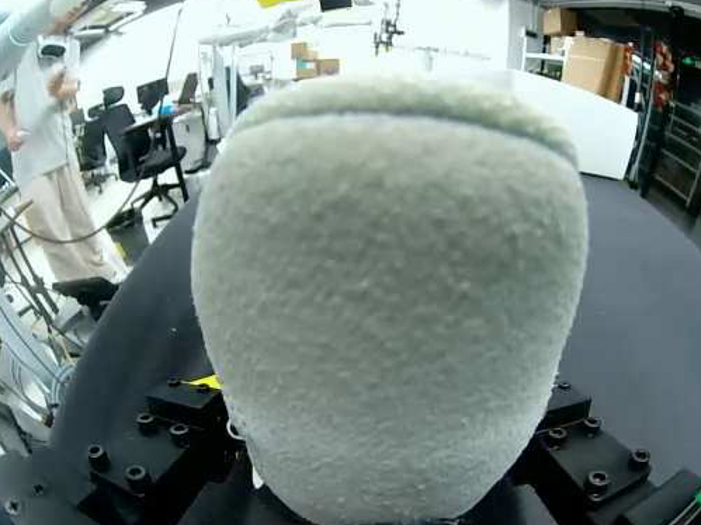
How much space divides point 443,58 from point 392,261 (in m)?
4.65

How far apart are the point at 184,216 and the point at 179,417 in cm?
24.9

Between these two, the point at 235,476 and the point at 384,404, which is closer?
the point at 384,404

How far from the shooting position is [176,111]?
1474 mm

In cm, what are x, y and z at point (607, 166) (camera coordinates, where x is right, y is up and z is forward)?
(45.6, 17.7, 36.3)

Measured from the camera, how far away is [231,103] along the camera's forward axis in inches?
71.77

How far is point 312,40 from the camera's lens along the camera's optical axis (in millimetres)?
3181

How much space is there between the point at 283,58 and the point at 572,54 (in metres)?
3.82

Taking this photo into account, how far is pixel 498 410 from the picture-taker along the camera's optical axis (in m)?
0.04

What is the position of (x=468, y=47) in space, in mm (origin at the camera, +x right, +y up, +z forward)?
(1703, 3269, 3348)

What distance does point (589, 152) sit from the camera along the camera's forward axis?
13.79 inches

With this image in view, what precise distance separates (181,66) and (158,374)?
4760mm

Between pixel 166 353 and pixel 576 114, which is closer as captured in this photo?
pixel 166 353

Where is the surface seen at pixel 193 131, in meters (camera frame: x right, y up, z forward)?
(-1.359, 1.112, 2.106)

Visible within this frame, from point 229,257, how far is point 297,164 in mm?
19

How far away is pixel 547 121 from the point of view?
0.04 meters

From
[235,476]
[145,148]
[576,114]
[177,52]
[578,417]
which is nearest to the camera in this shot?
[578,417]

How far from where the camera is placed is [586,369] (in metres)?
0.12

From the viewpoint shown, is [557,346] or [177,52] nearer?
[557,346]

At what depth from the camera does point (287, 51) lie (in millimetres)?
3358

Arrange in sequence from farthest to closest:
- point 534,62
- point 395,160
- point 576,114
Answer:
point 534,62, point 576,114, point 395,160

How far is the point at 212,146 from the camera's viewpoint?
1713 mm

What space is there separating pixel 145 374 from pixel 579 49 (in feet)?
13.31
